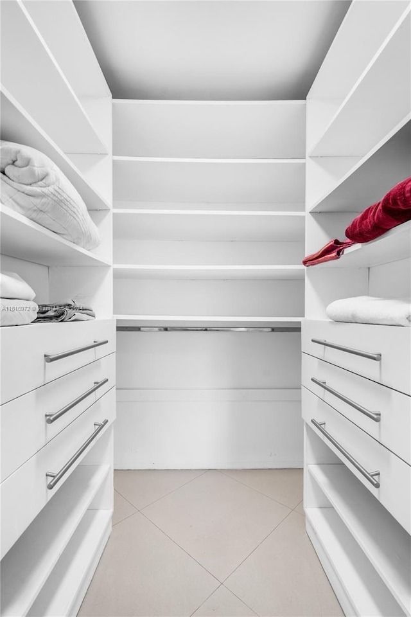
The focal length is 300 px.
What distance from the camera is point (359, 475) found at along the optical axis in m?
0.86

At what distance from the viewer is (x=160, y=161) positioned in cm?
145

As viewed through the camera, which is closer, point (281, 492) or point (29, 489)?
point (29, 489)

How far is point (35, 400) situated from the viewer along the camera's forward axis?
2.34ft

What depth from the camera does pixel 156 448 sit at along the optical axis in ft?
6.28

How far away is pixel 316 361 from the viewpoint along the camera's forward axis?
1226mm

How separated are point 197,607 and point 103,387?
2.71 ft

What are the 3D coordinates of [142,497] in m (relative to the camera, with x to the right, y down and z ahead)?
(-0.34, 1.03, 1.62)

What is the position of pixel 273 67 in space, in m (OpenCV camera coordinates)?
(0.33, -1.16, 1.43)

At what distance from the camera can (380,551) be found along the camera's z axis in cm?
89

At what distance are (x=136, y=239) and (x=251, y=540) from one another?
5.58ft

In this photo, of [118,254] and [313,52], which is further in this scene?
[118,254]

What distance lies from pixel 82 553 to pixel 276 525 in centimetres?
86

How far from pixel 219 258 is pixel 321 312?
76cm

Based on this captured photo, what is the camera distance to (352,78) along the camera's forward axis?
4.17 ft

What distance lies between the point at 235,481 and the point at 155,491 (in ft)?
1.55

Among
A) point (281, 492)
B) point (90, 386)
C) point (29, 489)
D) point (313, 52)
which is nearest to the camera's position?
point (29, 489)

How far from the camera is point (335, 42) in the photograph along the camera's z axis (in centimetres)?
115

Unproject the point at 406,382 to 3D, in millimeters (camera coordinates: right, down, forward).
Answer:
(447, 163, 660)

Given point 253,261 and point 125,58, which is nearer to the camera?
point 125,58

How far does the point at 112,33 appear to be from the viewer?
1.27 m

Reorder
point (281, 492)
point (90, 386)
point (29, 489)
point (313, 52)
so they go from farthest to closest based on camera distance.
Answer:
point (281, 492)
point (313, 52)
point (90, 386)
point (29, 489)

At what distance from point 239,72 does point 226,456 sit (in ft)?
7.08
